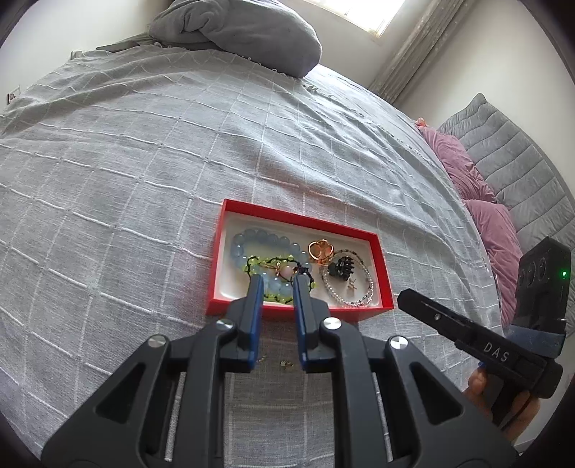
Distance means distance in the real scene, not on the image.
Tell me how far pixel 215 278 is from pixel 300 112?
0.459 metres

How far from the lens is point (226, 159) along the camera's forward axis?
0.975ft

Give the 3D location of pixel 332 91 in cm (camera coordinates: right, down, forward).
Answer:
(21.5, -53.4, 74.4)

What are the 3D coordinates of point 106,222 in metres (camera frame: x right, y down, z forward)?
(-0.180, -0.004, 0.181)

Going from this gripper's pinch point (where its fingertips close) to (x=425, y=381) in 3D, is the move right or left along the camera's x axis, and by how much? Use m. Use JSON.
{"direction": "right", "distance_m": 0.048}

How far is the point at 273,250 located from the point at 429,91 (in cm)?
258.2

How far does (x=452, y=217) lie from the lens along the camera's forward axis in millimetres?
571

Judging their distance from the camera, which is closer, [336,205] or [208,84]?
[336,205]

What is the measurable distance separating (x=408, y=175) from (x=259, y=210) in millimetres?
575

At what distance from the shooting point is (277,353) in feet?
0.607

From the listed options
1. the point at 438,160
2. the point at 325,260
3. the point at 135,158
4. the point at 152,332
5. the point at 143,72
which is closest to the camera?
the point at 152,332

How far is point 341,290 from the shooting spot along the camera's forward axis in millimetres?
208

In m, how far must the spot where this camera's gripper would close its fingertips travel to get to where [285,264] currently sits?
0.062

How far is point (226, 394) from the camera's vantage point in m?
0.147

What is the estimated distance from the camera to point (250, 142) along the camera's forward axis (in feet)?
1.064

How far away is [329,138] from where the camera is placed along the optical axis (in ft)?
1.442

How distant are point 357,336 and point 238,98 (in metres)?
0.474

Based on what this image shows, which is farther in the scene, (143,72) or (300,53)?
(300,53)

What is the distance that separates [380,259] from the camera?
230mm

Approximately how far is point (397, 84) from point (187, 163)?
249.4cm

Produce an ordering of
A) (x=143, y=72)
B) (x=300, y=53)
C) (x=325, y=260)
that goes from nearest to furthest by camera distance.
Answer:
(x=325, y=260), (x=143, y=72), (x=300, y=53)

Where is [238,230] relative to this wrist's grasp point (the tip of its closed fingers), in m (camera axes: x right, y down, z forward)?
(-0.036, -0.032, 0.064)

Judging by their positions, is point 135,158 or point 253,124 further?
point 253,124

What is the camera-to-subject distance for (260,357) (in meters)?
0.178

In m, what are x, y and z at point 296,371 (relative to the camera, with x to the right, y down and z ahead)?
(0.017, 0.140, 0.181)

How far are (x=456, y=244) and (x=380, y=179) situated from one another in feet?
1.061

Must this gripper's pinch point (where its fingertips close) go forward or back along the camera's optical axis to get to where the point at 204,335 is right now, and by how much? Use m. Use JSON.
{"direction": "back", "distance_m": 0.061}
